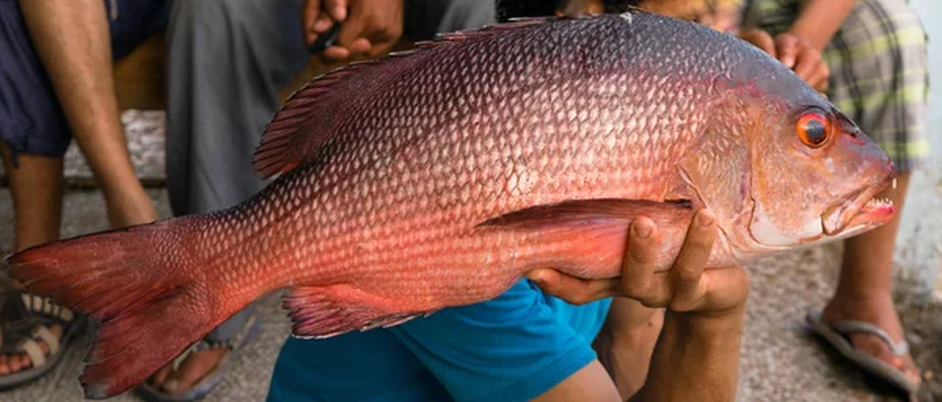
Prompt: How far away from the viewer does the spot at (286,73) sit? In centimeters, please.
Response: 202.3

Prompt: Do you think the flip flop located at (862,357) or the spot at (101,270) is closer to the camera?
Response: spot at (101,270)

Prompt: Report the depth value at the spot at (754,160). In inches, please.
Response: 44.2

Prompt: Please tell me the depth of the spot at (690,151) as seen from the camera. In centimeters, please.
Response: 112.1

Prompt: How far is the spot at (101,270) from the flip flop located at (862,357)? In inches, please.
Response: 53.4

